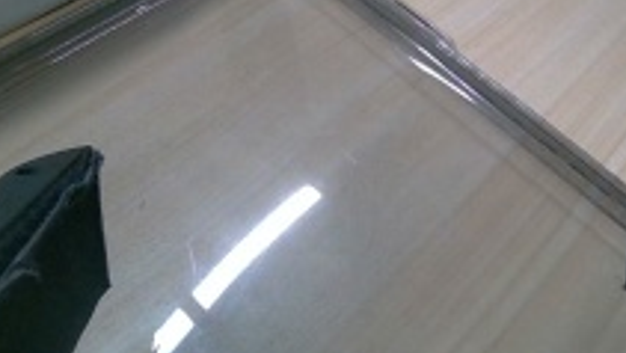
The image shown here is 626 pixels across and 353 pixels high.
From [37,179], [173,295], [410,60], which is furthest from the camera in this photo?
[410,60]

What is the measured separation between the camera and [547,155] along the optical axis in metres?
0.179

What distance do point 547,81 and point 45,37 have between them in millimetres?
145

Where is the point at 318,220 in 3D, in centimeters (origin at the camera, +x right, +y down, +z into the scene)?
(0.1, 1.1, 15.8)

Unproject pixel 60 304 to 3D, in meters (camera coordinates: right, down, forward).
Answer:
(-0.030, 0.015, 0.077)

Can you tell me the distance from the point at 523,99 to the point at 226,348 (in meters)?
0.112

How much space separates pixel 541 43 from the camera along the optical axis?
0.203m

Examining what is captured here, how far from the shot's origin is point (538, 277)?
0.159 meters

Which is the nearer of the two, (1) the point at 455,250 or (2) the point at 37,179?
(2) the point at 37,179

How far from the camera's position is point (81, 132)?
159 millimetres

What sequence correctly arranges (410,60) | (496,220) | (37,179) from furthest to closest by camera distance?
(410,60) > (496,220) > (37,179)

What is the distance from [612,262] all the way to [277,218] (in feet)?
0.281

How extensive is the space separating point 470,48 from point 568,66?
0.032 meters

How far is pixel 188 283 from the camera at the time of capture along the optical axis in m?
0.145

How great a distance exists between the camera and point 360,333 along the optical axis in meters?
0.145

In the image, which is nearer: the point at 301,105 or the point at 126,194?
the point at 126,194

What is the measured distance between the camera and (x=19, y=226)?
0.069m

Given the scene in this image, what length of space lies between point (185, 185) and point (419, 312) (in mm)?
63

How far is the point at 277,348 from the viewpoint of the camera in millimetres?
141

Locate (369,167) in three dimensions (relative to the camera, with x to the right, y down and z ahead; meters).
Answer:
(0.015, -0.003, 0.168)

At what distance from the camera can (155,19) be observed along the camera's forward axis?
0.180 m

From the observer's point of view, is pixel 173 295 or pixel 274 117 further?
pixel 274 117
